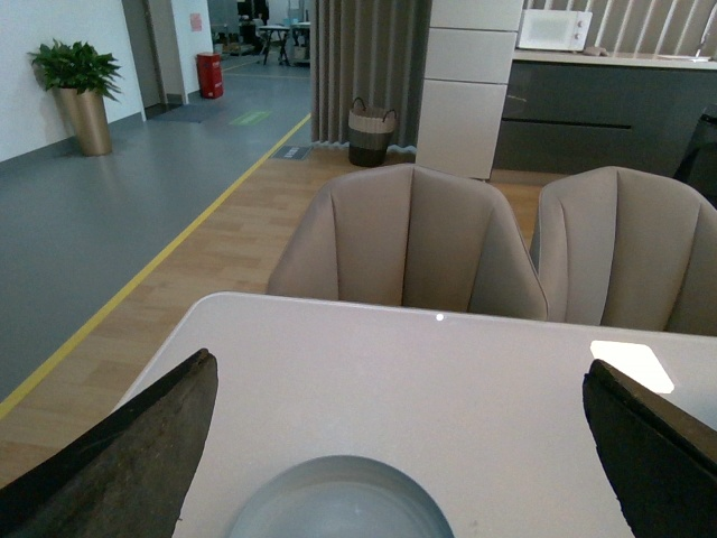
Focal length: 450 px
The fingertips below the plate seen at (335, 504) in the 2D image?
no
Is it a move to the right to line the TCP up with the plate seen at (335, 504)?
no
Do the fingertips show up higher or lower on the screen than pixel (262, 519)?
higher
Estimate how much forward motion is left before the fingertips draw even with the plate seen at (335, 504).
approximately 0.184 meters
